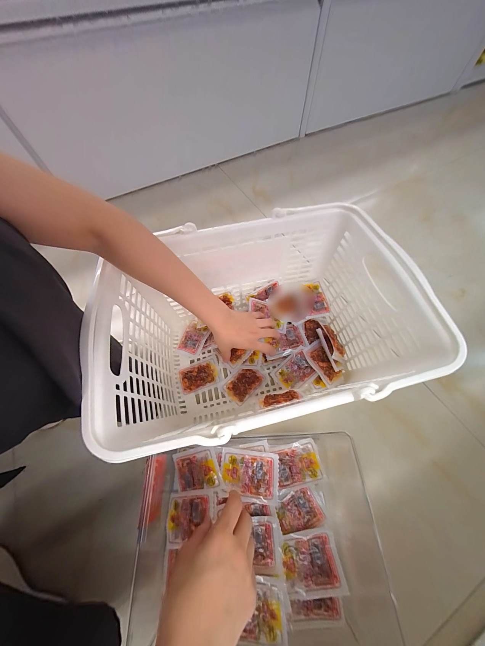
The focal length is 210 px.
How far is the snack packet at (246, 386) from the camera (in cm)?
44.6
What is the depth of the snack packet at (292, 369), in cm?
44.7
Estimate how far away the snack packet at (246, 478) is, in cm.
34.0
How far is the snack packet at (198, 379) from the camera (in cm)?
45.6
